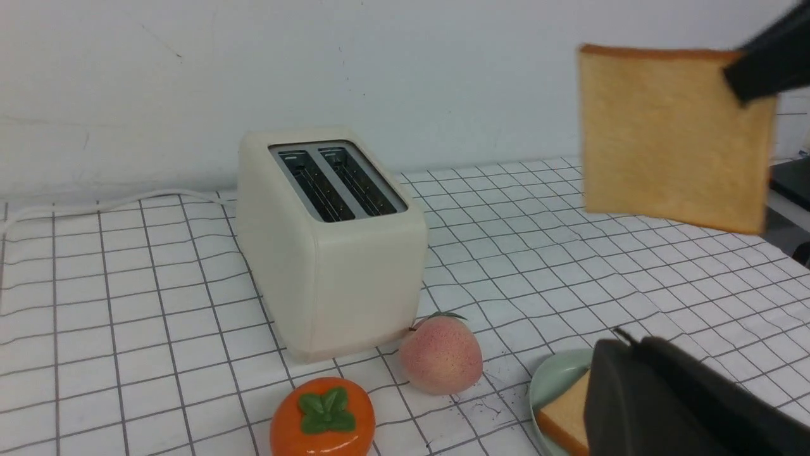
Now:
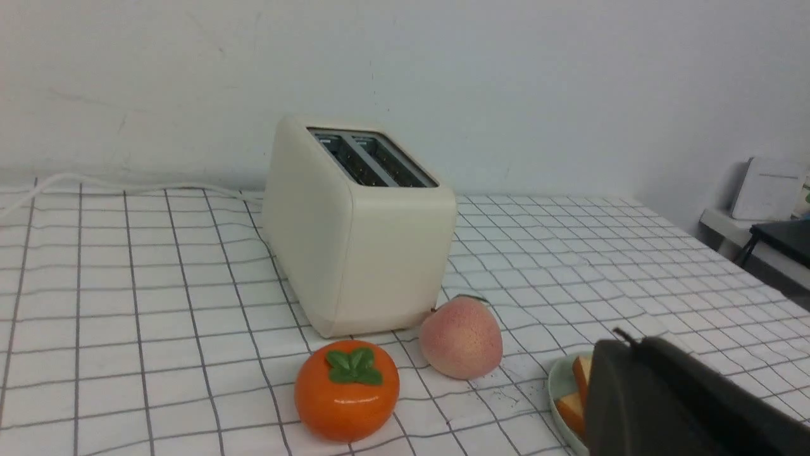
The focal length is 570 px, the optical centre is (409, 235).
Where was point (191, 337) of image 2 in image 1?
[170, 374]
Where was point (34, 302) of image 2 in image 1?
[12, 352]
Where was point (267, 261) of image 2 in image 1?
[245, 276]
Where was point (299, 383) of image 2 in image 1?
[273, 433]
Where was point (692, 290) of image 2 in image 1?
[687, 257]
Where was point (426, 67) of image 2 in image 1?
[399, 48]
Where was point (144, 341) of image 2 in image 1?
[123, 384]
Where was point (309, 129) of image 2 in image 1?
[271, 148]
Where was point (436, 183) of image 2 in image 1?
[406, 205]
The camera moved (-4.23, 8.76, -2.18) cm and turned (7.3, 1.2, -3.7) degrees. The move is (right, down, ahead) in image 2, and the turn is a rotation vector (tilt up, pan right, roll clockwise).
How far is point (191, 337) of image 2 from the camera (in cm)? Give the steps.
Same point in image 1: (170, 374)
Lens distortion: small
With the camera's turn undone = (170, 374) rotated by (-7.3, -1.2, 3.7) degrees = (135, 438)
Shift in y = 438 - 337 = 101 px
Pixels from centre = 438 - 235 = 203 px
Depth = (focal length * move down - pixels from centre * move ahead) / shift = (570 * 8.76 - 203 * (-2.18)) / 101 = (4993.2 - (-442.54)) / 101 = 5435.74 / 101 = 53.8 cm
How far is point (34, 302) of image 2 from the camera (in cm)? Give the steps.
Same point in image 1: (12, 352)
Lens distortion: small
With the camera's turn undone = (12, 352) rotated by (-7.3, -1.2, 3.7) degrees = (-29, 405)
Shift in y = 405 - 302 = 103 px
Pixels from centre = 405 - 235 = 170 px
Depth = (focal length * move down - pixels from centre * move ahead) / shift = (570 * 8.76 - 170 * (-2.18)) / 103 = (4993.2 - (-370.6)) / 103 = 5363.8 / 103 = 52.1 cm
